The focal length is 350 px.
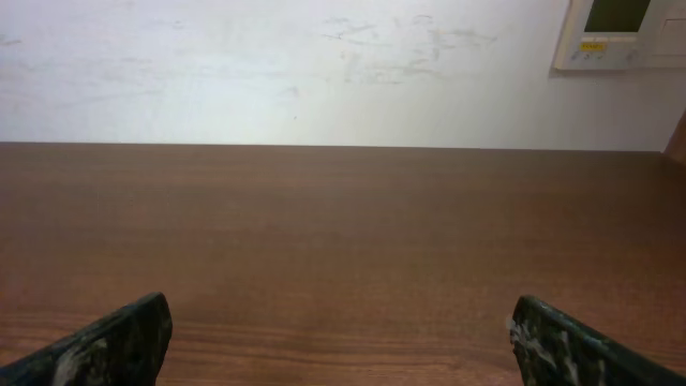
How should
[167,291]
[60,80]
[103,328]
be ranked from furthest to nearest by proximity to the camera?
[60,80] → [167,291] → [103,328]

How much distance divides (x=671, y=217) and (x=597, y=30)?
29.5 cm

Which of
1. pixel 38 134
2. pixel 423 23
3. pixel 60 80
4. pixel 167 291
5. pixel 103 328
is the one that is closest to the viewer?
pixel 103 328

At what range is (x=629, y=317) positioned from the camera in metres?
0.307

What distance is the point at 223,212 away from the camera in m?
0.448

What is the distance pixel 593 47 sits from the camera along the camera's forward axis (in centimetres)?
54.2

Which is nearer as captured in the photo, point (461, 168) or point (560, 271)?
point (560, 271)

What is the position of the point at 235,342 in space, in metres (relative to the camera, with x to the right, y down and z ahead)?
(-0.086, 0.124, 0.283)

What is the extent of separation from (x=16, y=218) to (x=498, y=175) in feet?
2.195

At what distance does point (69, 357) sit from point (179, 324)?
267 millimetres

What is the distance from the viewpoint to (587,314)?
0.309 m

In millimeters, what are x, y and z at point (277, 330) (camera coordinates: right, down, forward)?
(-53, 118, 293)

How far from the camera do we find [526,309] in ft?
0.290

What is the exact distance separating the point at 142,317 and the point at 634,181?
2.209ft

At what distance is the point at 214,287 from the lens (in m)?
0.335

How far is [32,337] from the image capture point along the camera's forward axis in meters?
0.285

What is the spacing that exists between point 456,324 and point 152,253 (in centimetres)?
31.8

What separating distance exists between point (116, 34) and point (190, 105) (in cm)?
14.8

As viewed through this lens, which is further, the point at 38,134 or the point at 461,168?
the point at 38,134

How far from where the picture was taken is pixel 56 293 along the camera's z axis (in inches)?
12.89

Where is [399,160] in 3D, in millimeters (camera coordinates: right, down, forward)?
(100, -52, 587)

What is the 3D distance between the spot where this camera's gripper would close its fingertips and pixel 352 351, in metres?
0.205

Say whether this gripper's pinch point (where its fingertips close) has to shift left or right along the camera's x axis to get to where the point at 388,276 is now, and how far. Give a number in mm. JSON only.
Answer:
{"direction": "right", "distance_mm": 49}

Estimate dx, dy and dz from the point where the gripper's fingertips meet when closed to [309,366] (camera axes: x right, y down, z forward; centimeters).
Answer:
(-2.3, 9.9, 17.1)

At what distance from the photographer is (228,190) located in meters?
0.497

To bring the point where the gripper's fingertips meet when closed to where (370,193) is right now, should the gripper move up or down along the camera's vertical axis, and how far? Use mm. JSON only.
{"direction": "up", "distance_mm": 32}
